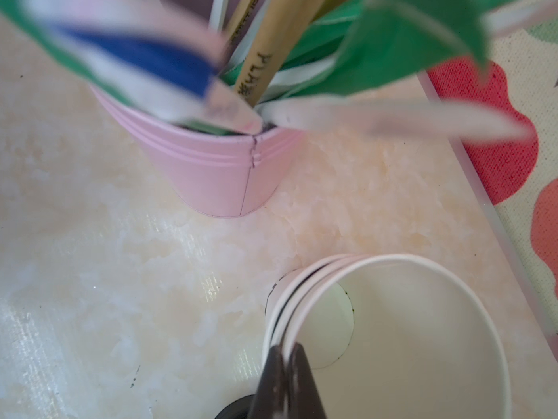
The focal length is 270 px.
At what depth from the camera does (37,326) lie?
0.649 ft

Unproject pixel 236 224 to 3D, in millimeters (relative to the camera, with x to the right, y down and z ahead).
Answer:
(-37, 12, 233)

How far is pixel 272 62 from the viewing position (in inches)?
3.00

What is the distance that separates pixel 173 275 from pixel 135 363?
0.064 meters

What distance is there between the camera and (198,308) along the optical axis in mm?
218

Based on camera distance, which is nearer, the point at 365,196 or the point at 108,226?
the point at 108,226

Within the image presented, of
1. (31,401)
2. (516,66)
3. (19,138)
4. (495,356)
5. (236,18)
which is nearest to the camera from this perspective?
(495,356)

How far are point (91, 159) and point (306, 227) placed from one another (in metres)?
0.188

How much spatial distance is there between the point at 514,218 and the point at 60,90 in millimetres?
464

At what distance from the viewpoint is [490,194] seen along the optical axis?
30.7cm

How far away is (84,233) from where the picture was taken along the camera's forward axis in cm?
21.2

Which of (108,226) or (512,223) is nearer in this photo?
(108,226)

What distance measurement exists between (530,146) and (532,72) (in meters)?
0.064

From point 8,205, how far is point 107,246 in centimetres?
7.6

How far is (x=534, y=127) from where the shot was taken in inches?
9.70

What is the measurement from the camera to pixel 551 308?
29.1 centimetres

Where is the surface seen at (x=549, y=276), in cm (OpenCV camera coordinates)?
(29.5, 6.8, 28.3)

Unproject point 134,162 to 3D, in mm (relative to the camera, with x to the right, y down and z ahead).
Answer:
(-122, -37, 227)

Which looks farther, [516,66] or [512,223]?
[512,223]

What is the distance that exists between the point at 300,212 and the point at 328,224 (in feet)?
0.094

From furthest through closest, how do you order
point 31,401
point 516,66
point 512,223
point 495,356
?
point 512,223 > point 516,66 > point 31,401 > point 495,356

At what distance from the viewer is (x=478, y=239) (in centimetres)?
27.3

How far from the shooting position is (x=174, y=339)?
0.211 metres
